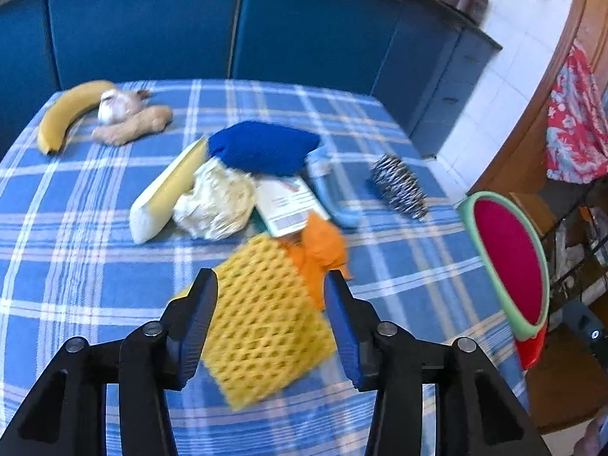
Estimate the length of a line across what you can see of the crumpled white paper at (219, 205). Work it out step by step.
Physical span ≈ 4.4 cm
Opposite edges: (191, 189), (248, 222)
Apparent span = √((248 − 191)² + (222 − 189)²) = 66 px
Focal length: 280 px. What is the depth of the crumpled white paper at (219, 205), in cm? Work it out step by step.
Depth = focal length × physical span / apparent span = 280 × 4.4 / 66 = 18.7 cm
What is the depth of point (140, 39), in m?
0.418
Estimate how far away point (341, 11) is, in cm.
53.4
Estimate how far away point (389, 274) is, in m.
0.210
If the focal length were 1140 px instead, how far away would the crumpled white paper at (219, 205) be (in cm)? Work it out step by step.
Depth = focal length × physical span / apparent span = 1140 × 4.4 / 66 = 76.0 cm
